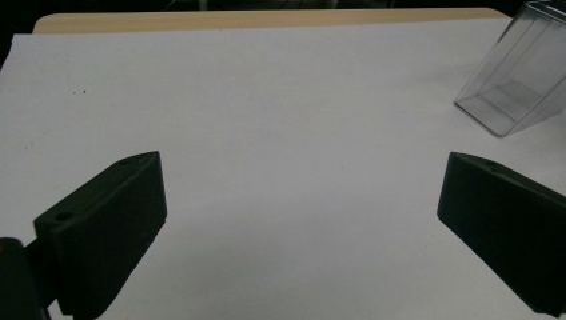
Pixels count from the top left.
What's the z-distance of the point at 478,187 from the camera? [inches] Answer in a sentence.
The point at 478,187 is at a depth of 3.2 inches.
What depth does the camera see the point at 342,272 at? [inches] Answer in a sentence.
Relative to the camera, the point at 342,272 sits at a depth of 6.8 inches.
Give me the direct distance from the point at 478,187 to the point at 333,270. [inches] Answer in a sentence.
The 3D distance between the point at 478,187 and the point at 333,270 comes to 4.4 inches.
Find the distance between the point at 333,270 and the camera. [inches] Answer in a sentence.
The point at 333,270 appears at a camera distance of 6.8 inches.
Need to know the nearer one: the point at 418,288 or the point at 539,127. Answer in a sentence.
Of the point at 418,288 and the point at 539,127, nearest the camera position is the point at 418,288.
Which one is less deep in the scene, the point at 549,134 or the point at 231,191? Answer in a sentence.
Comparing how far the point at 549,134 and the point at 231,191 are from the camera, the nearer is the point at 231,191.
